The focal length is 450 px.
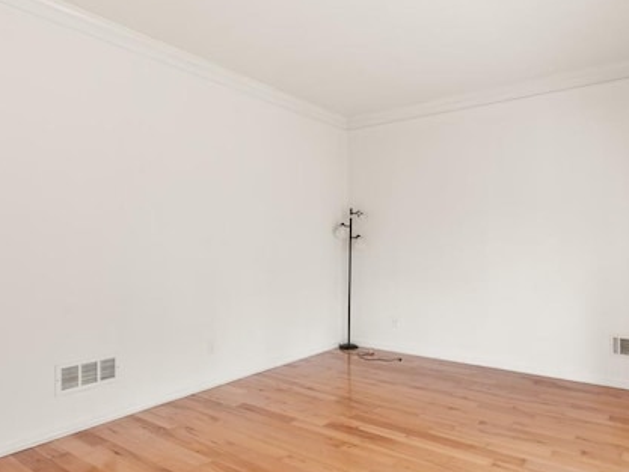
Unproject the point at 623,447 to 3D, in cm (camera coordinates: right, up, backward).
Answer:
(183, -125, -252)

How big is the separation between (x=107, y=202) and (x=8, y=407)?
4.54 feet

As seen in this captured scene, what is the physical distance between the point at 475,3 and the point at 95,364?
3419 mm

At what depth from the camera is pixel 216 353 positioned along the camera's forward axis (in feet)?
12.9

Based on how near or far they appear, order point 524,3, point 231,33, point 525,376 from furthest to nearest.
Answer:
point 525,376 > point 231,33 > point 524,3

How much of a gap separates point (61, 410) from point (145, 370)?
606 millimetres

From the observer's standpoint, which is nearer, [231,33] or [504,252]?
[231,33]

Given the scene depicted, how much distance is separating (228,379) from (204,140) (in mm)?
2067

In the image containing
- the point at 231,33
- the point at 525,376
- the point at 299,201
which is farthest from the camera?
the point at 299,201

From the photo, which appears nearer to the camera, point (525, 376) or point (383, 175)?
point (525, 376)

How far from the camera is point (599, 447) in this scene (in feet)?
8.30

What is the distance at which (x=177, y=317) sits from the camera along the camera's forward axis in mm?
3660

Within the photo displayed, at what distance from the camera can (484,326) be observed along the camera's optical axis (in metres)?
4.35

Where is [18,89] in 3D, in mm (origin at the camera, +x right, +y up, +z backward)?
(-1751, 865, -2864)

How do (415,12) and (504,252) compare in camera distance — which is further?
(504,252)

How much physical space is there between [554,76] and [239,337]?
365 cm

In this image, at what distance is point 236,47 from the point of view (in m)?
3.59

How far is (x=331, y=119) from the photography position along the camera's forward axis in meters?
5.26

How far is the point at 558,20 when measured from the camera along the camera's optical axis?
299 centimetres

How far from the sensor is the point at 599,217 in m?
3.74

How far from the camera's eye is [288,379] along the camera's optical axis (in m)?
4.05

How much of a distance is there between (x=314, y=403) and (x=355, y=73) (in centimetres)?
280

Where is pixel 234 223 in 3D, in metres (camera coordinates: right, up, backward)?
(-0.71, 0.10, -4.13)
